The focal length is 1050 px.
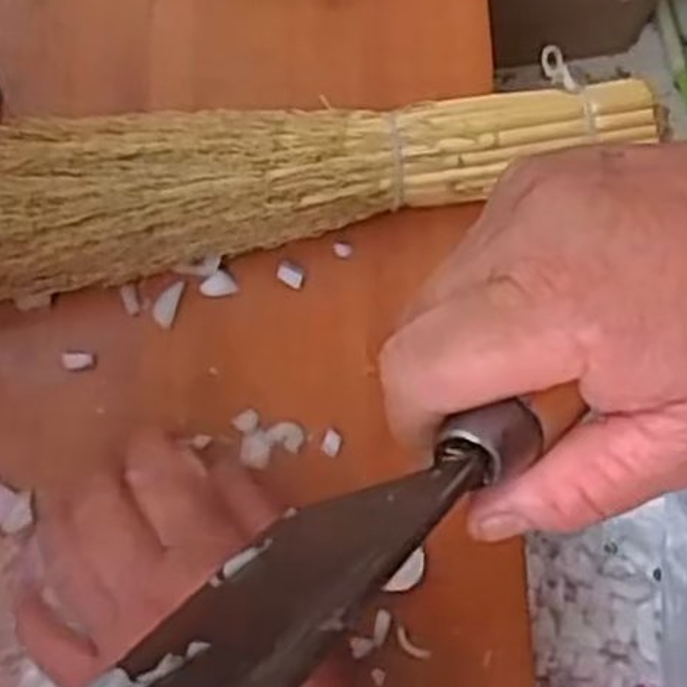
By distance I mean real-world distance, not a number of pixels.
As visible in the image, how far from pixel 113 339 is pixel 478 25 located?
223 millimetres

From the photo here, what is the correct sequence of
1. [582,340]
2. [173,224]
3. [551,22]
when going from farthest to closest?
[551,22] > [173,224] > [582,340]

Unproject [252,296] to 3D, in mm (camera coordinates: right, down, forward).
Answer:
(-39, -21, 450)

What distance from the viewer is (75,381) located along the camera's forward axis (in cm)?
43.9

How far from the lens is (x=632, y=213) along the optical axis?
245mm

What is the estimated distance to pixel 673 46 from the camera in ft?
2.477

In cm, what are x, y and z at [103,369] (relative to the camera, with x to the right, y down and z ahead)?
(-10.1, 1.0, 44.2)

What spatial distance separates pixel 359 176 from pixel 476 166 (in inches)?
1.94

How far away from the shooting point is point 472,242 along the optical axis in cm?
26.6

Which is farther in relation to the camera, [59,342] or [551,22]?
[551,22]

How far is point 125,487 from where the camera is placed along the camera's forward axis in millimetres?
383

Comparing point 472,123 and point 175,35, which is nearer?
point 472,123

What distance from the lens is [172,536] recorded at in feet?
1.222

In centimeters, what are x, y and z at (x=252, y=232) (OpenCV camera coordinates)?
(-3.7, -4.6, 42.7)

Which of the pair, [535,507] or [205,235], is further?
[205,235]

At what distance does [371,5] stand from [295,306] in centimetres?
15.1

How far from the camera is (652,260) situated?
240 mm

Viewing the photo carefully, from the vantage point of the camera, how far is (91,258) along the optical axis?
0.418 m

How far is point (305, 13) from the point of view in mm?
482

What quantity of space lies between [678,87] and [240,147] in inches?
18.12

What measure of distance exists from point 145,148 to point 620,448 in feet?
0.765

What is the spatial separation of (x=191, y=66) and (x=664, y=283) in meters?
0.306

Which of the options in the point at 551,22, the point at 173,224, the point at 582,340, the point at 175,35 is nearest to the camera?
the point at 582,340
